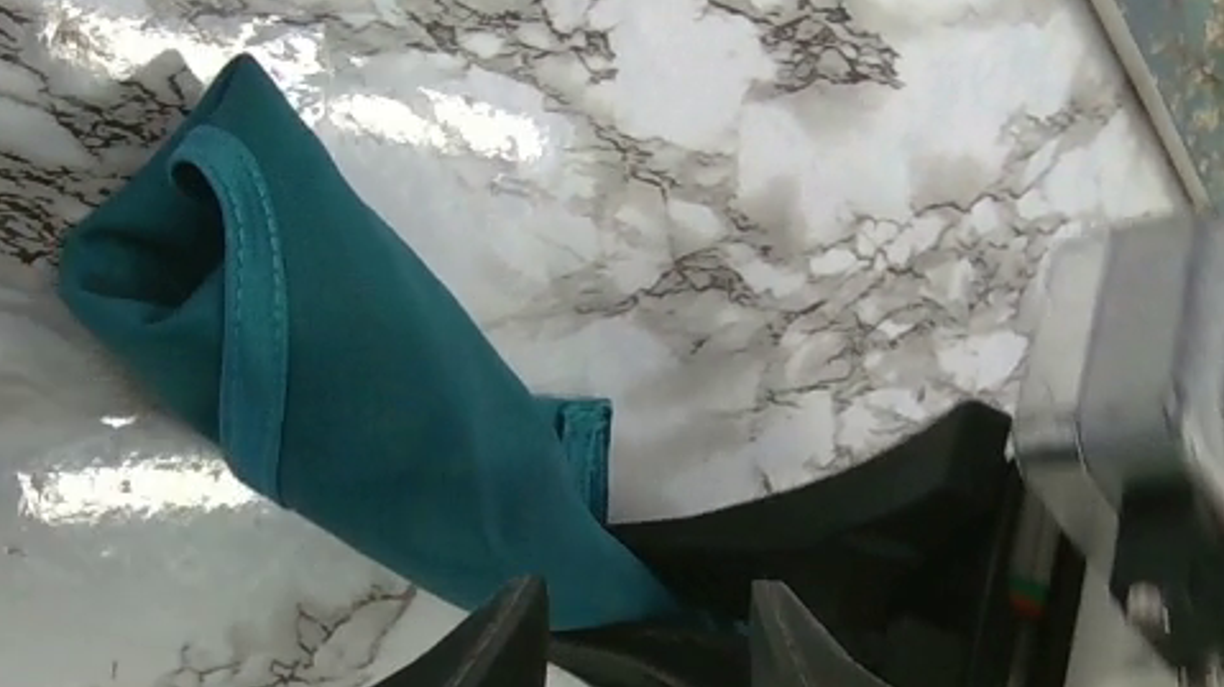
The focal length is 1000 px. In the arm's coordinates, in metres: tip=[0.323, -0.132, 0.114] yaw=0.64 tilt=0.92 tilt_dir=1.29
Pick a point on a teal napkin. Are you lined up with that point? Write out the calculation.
Teal napkin: pixel (259, 297)
Going straight down, the gripper lands at: (437, 500)
Offset right in the picture ≈ -0.025 m
Offset up in the picture ≈ 0.041 m
Picture right, in the arm's axes = (cos(yaw), sin(yaw)) = (cos(0.64), sin(0.64)) = (0.802, 0.597)
Picture up, in the arm's axes = (-sin(yaw), cos(yaw)) = (-0.597, 0.802)
Move = offset right * picture right + offset up * picture up = -0.025 * (0.802, 0.597) + 0.041 * (-0.597, 0.802) = (-0.045, 0.018) m
New position = tip + move = (0.323, -0.132) + (-0.045, 0.018) = (0.278, -0.114) m
Length of the move = sqrt((-0.045)^2 + 0.018^2) = 0.048 m
Lined up (within 0.02 m)? 0.048 >= 0.02, so no
